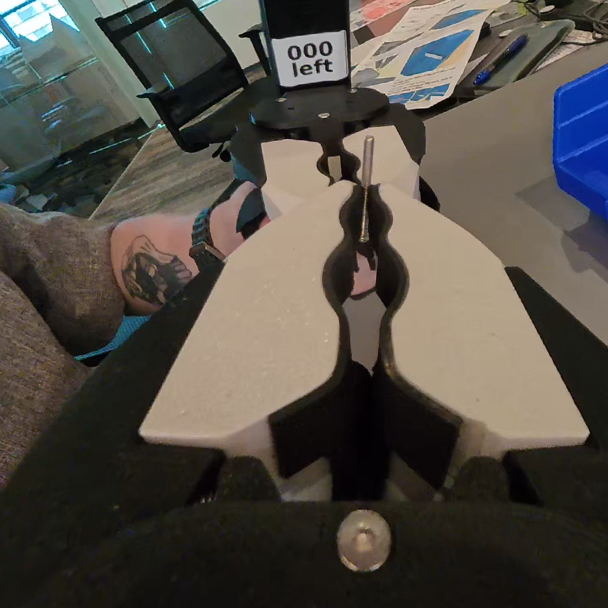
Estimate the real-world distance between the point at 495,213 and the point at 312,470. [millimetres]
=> 251
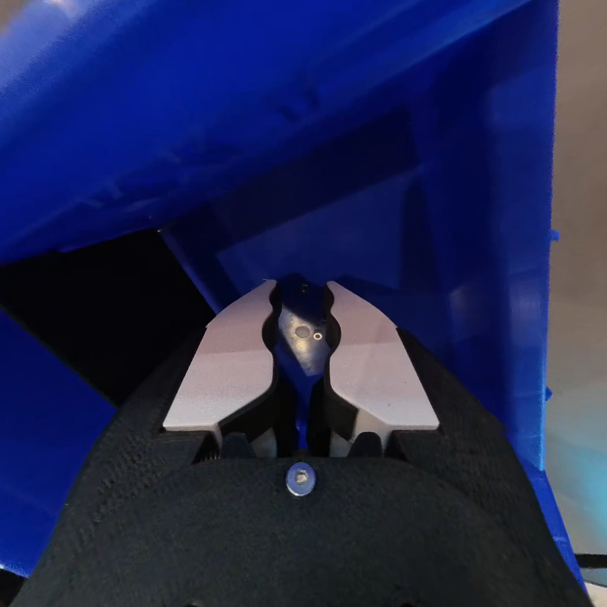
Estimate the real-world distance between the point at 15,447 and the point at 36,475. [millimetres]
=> 22
